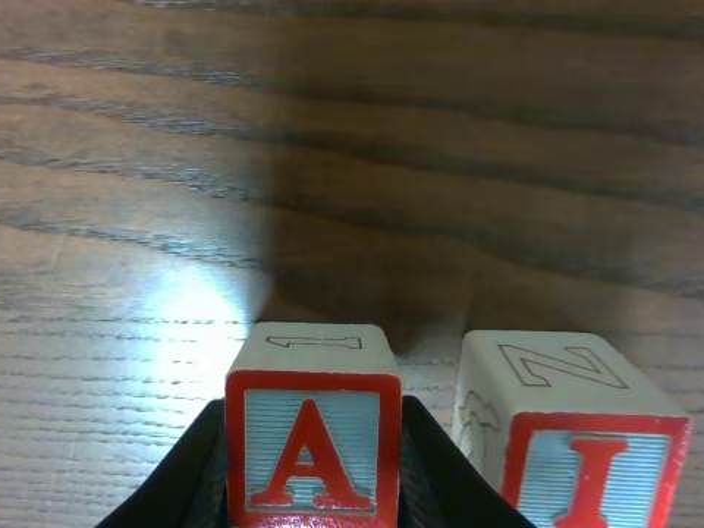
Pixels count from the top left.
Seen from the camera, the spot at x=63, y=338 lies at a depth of 0.107 meters.
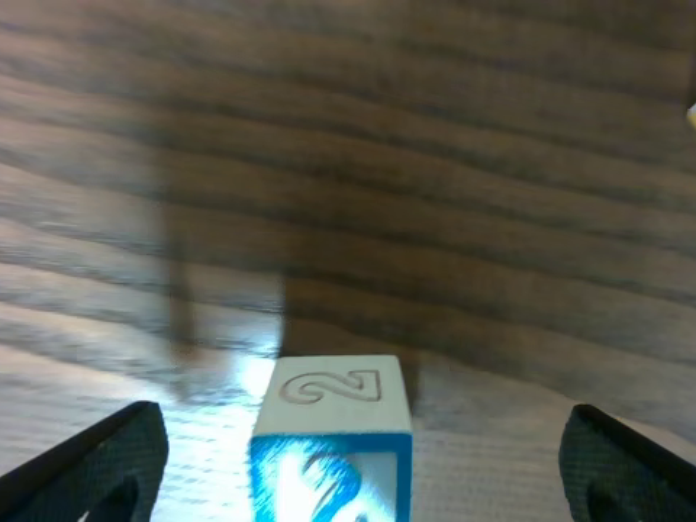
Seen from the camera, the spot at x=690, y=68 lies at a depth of 0.094 meters.
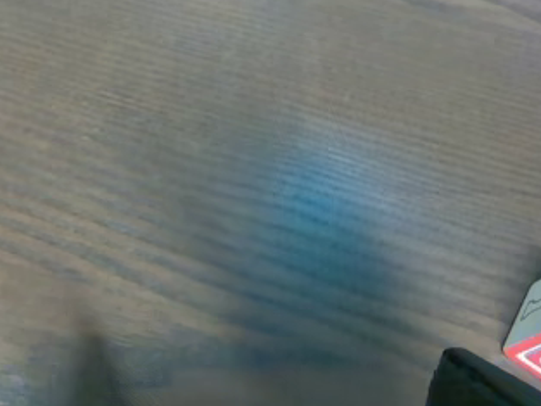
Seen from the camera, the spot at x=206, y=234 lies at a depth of 0.205 meters.
